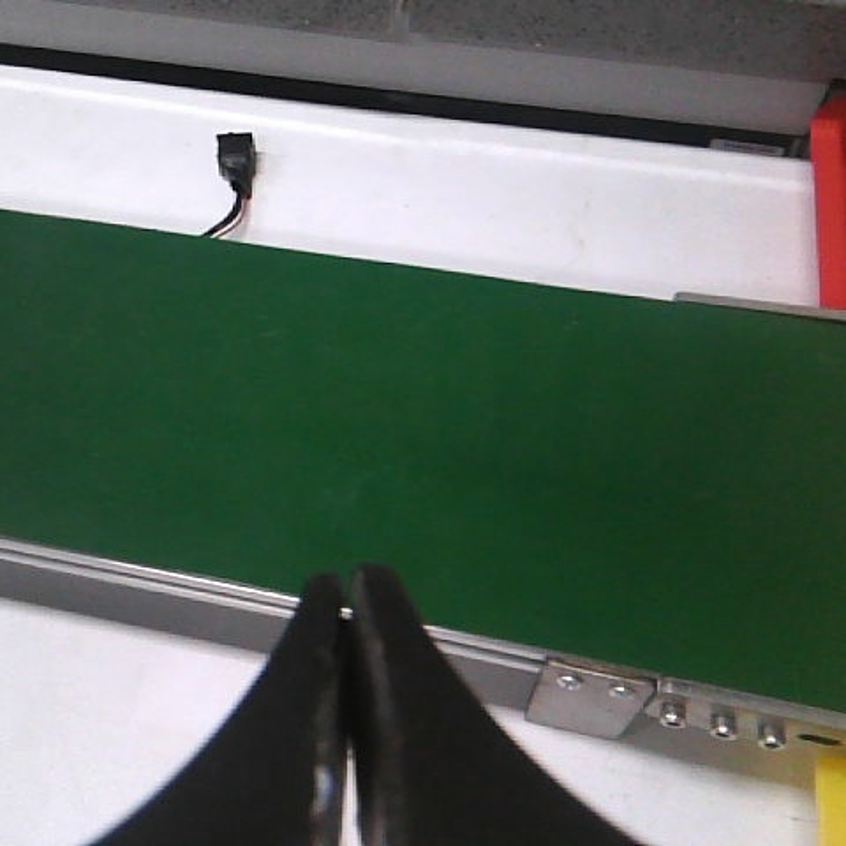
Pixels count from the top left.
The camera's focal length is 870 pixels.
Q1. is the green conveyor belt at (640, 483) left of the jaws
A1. Nope.

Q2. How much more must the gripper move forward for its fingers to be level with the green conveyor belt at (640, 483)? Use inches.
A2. Roughly 6.7 inches.

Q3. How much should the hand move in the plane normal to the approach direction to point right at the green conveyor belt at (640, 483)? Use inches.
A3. Right by 3.8 inches, down by 2.3 inches.

